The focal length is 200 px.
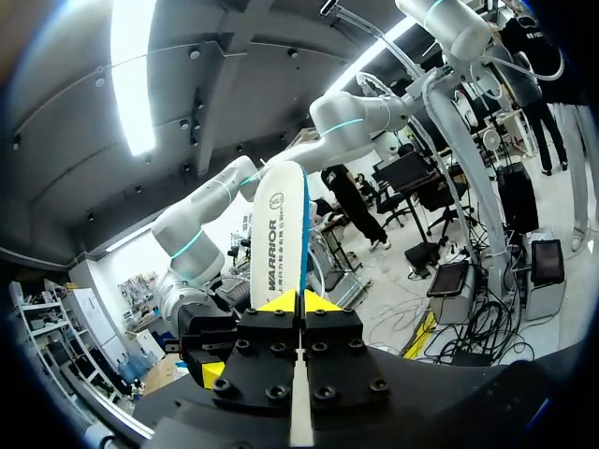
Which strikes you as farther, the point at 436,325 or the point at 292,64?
the point at 292,64

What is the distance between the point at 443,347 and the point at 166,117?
4.10 meters

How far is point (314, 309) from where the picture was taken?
0.298 feet

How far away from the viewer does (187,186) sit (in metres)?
4.27

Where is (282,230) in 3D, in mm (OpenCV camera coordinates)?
(-13, 7, 136)

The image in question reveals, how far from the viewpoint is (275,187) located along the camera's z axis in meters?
0.15

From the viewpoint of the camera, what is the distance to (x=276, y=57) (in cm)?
243.2

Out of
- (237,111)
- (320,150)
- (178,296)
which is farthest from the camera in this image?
(237,111)

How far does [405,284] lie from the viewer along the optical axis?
1548 mm

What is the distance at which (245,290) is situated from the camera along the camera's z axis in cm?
117.1

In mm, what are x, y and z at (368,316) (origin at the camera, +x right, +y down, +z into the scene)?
(566, 820, 1465)

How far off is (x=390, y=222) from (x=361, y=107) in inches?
131.54

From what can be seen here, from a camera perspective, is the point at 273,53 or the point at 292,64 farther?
the point at 292,64

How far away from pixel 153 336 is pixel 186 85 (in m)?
4.66

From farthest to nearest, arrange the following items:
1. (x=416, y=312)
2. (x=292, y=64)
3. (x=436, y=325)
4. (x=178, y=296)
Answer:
(x=292, y=64) > (x=416, y=312) > (x=436, y=325) > (x=178, y=296)

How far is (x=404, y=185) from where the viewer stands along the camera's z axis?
1.43 m

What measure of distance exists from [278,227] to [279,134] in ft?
18.74

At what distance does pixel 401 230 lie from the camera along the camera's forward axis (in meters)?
2.77

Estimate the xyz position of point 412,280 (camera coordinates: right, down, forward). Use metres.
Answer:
(1.015, 0.552, 1.549)

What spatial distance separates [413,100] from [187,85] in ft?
9.73

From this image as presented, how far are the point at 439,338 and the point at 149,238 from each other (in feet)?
18.16

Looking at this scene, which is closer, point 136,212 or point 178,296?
point 178,296

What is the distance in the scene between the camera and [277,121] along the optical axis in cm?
453.2
